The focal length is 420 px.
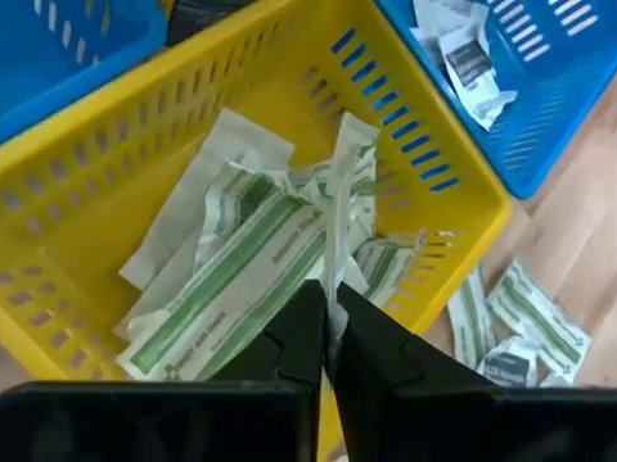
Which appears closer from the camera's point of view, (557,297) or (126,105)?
(126,105)

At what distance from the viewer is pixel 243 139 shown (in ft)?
0.557

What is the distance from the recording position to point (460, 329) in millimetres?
216

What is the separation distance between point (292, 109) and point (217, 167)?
0.048 m

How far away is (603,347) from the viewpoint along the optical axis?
27.0 centimetres

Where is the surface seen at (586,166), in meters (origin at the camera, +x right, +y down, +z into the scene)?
(0.189, -0.044, 0.290)

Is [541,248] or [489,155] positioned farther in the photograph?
[541,248]

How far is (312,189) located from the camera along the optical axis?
0.153 m

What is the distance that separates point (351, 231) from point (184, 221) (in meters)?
0.067

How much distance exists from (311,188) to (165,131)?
0.182 feet

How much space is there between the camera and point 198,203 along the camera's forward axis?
15.5 centimetres

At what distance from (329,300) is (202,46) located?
7.9cm

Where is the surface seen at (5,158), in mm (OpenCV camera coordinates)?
(-69, -17, 91)

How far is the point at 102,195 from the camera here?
0.475ft

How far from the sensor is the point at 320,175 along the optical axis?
0.161 metres

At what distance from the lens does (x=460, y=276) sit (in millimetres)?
148

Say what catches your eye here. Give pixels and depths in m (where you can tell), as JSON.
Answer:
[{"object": "yellow bin", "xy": [27, 204], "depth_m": 0.112}, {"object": "green-and-white strip", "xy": [339, 204]}]

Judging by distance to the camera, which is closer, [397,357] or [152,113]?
[397,357]
